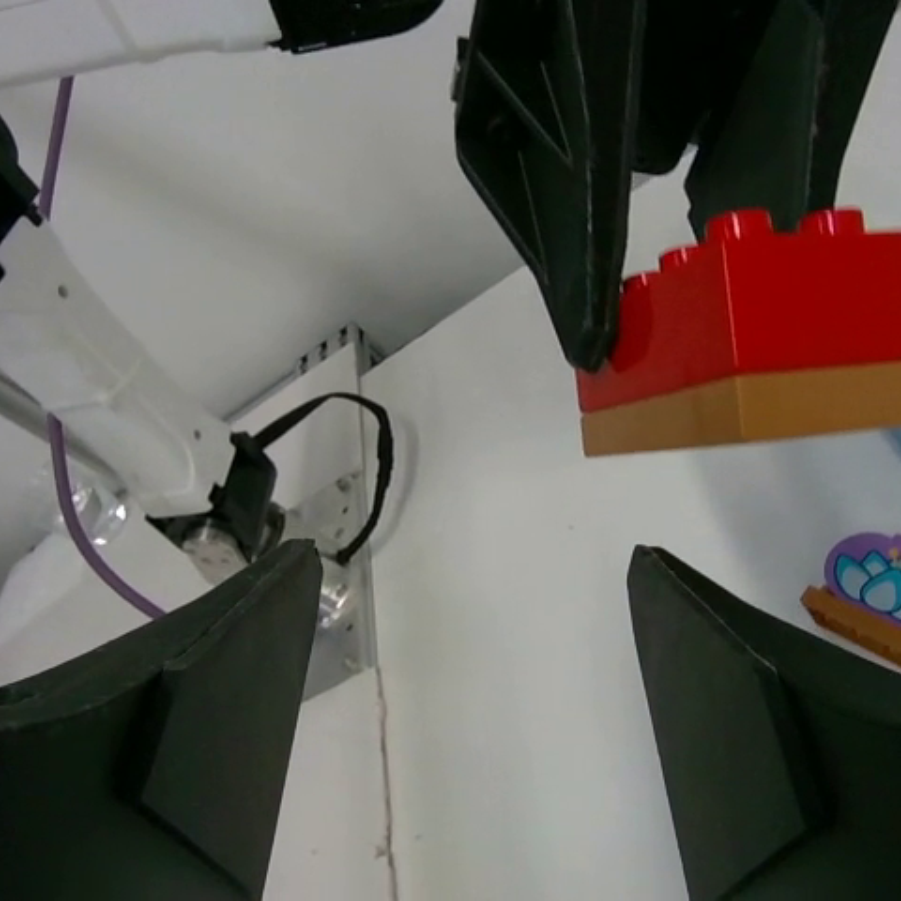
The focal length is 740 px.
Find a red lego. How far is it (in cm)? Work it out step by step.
Location: (755, 301)
Opposite edges: (728, 215), (754, 374)
Size in the image = √((754 − 728)² + (374 − 215)²) = 161 px
Actual size ≈ 2.3 cm
Depth = focal length × actual size / size in the image = 740 × 2.3 / 161 = 10.6 cm
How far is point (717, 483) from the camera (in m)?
0.45
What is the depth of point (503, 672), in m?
0.47
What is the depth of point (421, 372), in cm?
71.5
